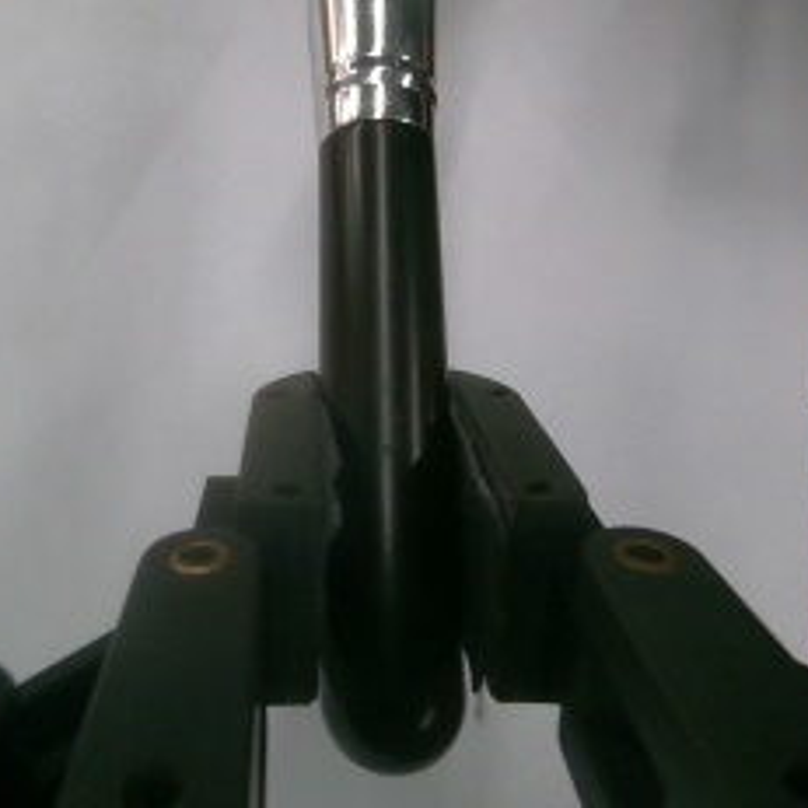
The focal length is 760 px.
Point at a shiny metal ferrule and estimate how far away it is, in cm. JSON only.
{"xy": [386, 82], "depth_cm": 8.9}
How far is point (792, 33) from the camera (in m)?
0.277
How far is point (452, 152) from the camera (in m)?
0.216
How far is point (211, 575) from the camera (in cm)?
6.7
